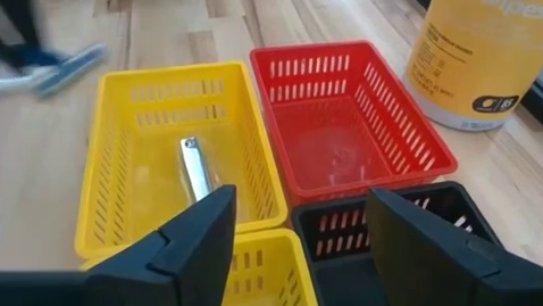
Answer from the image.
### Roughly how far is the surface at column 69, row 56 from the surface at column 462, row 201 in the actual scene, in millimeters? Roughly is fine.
393

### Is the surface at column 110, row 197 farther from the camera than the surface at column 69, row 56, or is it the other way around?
surface at column 69, row 56

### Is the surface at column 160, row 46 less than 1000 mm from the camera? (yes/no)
yes

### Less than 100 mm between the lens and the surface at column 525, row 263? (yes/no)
yes

